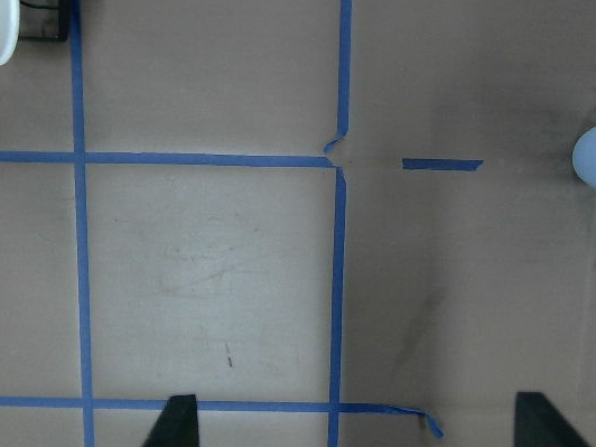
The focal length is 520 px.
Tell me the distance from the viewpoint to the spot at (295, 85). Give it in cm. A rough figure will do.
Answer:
46 centimetres
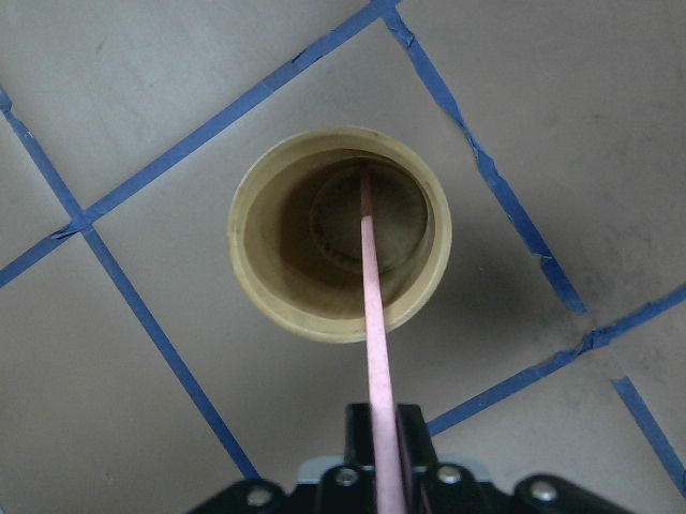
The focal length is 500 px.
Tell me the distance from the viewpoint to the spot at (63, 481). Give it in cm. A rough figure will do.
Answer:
36 centimetres
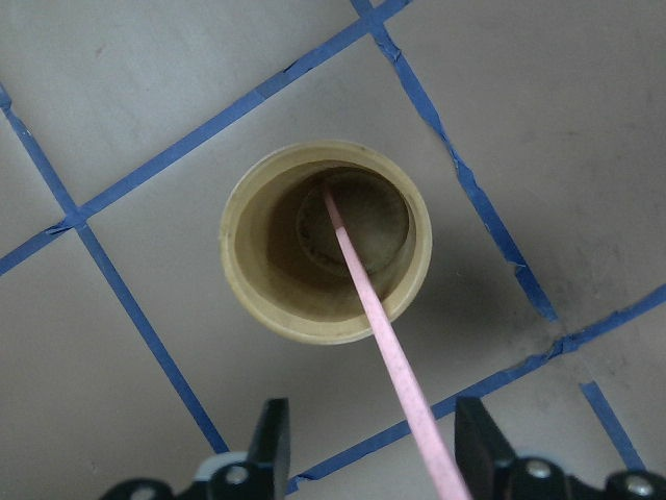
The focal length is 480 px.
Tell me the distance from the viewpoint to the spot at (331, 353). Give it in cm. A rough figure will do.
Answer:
32 centimetres
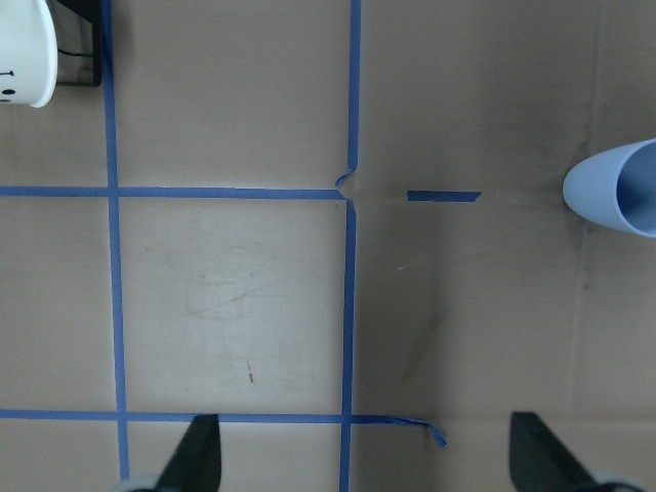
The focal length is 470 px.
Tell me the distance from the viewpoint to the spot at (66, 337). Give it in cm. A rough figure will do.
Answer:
49 centimetres
